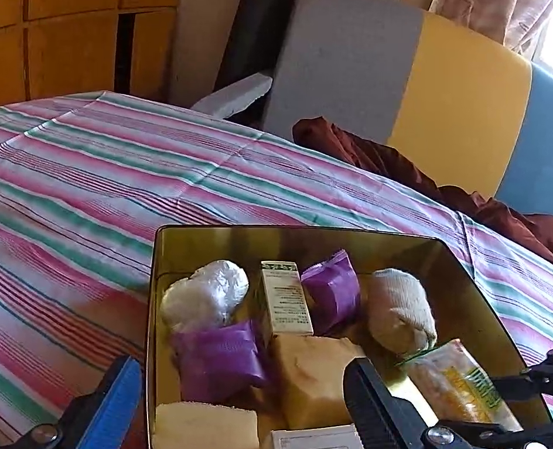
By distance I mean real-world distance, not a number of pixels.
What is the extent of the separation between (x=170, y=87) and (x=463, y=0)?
1.177 meters

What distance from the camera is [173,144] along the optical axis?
0.497 metres

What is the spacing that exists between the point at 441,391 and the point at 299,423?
0.096 m

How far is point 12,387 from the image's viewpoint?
0.558 feet

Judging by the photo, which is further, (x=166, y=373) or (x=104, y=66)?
(x=104, y=66)

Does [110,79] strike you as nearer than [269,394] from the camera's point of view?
No

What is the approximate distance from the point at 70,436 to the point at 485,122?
113.1 centimetres

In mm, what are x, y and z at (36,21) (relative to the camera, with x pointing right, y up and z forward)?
(-544, 510, 613)

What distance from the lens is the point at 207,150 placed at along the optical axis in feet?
1.634

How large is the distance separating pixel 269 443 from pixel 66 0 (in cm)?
101.4

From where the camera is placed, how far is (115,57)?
988mm

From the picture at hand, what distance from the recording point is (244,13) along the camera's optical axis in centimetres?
103.5

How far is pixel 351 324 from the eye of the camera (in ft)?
0.932

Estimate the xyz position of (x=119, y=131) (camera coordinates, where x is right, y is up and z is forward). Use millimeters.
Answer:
(-239, 150, 507)

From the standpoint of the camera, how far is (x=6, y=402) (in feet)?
0.524

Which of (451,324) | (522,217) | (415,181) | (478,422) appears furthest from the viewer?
(522,217)

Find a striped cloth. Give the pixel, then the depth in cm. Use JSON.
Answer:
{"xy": [38, 208], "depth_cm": 32.3}

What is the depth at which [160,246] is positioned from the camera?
0.850ft

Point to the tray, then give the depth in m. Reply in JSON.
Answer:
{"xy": [302, 243], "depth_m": 0.306}
